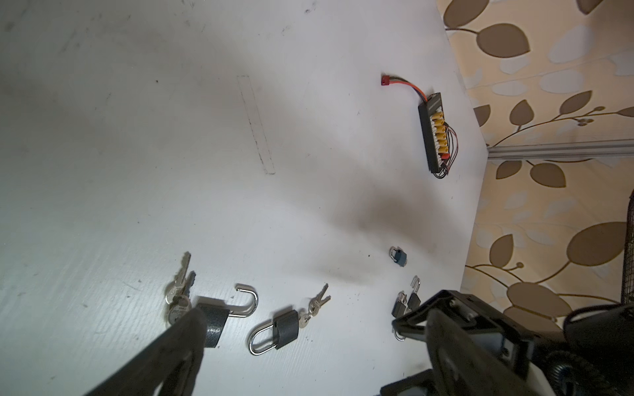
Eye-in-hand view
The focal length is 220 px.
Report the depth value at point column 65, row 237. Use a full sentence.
In this image, the depth of point column 65, row 237 is roughly 0.14 m.
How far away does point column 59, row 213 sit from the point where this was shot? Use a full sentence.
The distance from the camera to point column 59, row 213 comes out to 0.14 m.
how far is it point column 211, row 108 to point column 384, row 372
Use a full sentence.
The direct distance between point column 211, row 108 and point column 384, row 372 works out to 0.51 m.
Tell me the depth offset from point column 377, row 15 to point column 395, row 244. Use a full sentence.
The distance from the camera to point column 395, row 244 exceeds that to point column 377, row 15 by 0.09 m.
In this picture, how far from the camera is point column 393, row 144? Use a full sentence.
The range from the camera to point column 393, row 144 is 0.38 m.
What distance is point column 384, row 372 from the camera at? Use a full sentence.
Point column 384, row 372 is at a depth of 0.43 m.
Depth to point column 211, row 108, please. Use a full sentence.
The range from the camera to point column 211, row 108 is 0.19 m.
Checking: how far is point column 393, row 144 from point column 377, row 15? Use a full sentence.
The distance of point column 393, row 144 from point column 377, row 15 is about 0.18 m.
